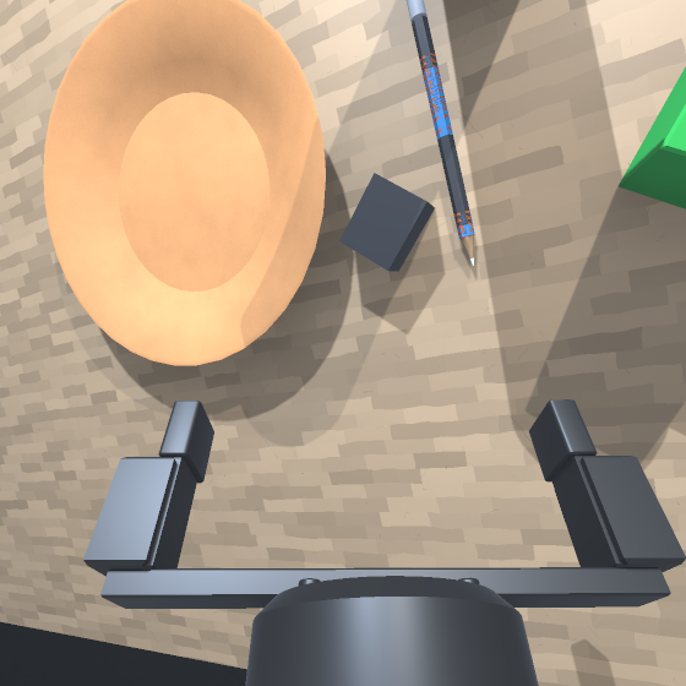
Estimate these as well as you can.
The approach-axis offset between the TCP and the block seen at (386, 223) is 10.6 cm.
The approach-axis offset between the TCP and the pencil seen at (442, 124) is 13.8 cm.
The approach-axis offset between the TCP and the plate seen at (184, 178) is 18.0 cm.
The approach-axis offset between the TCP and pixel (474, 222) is 11.0 cm.
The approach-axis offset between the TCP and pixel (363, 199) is 11.7 cm.
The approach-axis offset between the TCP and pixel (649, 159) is 6.5 cm.
